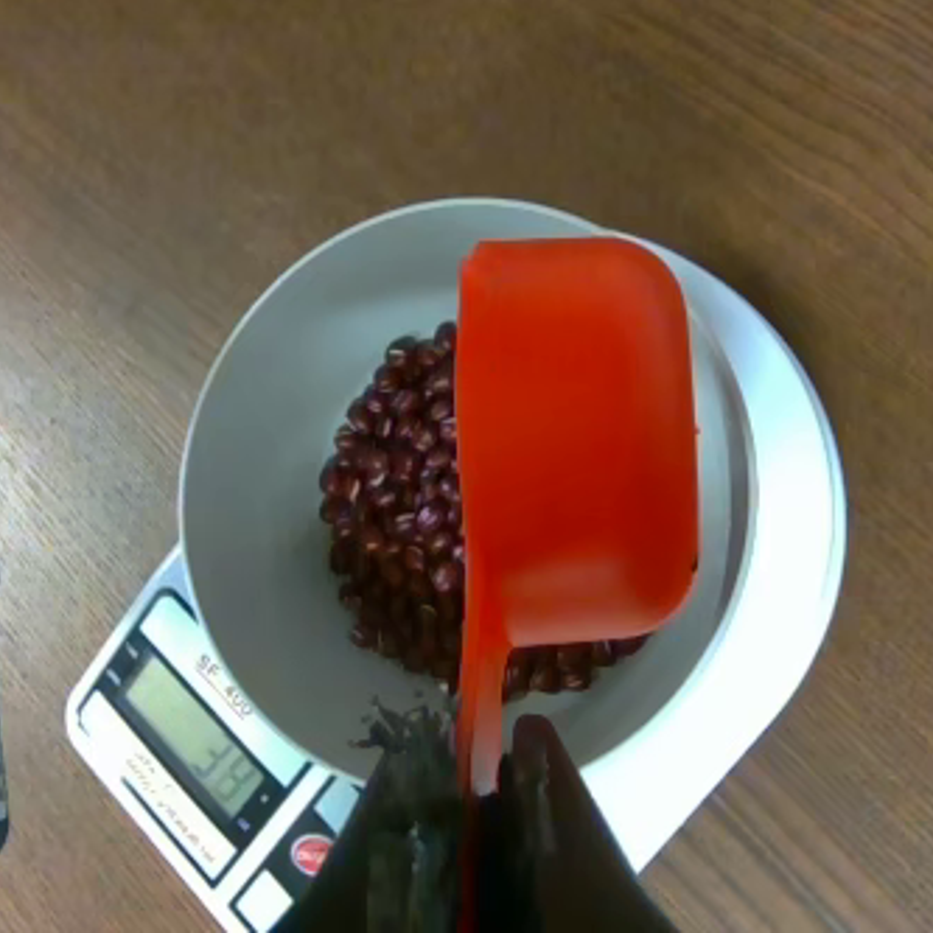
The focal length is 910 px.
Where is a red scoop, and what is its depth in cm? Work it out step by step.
Location: (572, 430)
Edge pixels: (464, 524), (699, 522)
Size in the image = √((699 - 464)² + (524 - 522)²) = 235 px
Actual size ≈ 2.6 cm
Distance = focal length × actual size / size in the image = 910 × 2.6 / 235 = 10.1 cm
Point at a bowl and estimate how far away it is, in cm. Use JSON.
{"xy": [264, 413], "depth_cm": 21.2}
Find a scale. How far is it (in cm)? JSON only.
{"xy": [797, 525], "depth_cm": 20.7}
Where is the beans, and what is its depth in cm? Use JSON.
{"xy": [396, 497], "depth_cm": 22.5}
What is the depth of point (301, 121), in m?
0.304
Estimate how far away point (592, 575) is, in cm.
9.7
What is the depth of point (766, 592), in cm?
20.6
